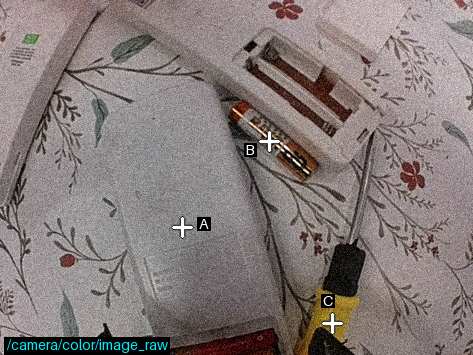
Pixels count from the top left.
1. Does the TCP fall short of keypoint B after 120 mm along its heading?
no
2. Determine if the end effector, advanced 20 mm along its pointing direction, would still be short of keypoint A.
yes
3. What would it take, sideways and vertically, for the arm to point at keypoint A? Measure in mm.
left: 11 mm, up: 33 mm
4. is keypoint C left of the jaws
no
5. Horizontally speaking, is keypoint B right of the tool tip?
yes
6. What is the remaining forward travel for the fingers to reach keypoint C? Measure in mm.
~5 mm
